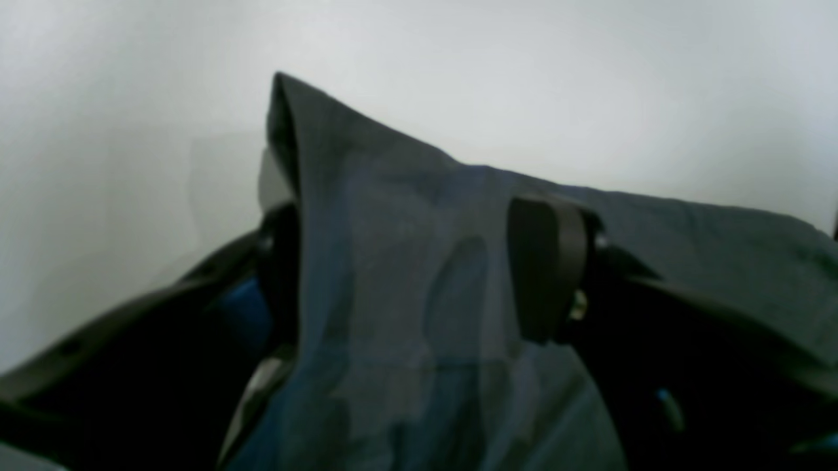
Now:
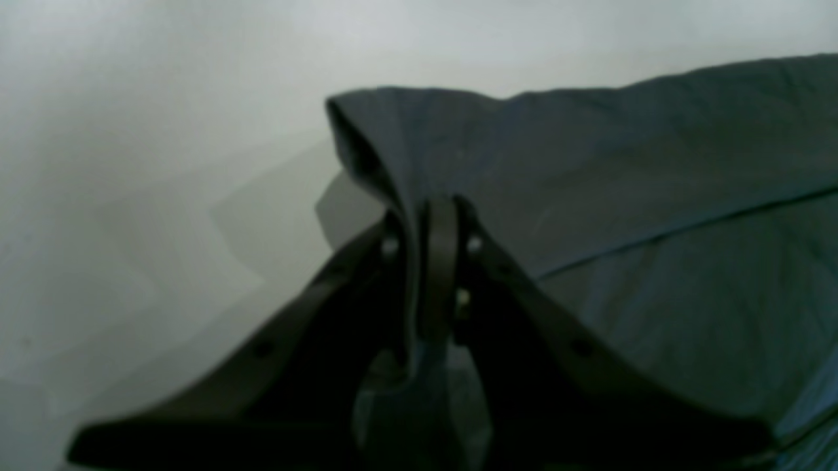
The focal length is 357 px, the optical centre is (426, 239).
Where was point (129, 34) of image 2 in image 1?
out of view
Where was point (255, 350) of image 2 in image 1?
on the gripper
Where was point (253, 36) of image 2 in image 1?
[124, 214]
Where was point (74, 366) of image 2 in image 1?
out of view
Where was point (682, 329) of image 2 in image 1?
out of view
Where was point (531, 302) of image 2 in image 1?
on the gripper
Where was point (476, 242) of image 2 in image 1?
moved
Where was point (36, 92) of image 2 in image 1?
out of view
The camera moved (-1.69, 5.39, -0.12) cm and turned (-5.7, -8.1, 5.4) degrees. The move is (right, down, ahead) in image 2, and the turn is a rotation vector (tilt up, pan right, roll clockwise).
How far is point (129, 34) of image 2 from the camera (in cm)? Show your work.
In image 1: out of view, so can't triangulate
Depth ≈ 10.2 cm
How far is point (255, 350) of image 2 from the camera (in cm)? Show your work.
In image 1: it moves with the camera, so can't triangulate
Depth ≈ 6.1 cm
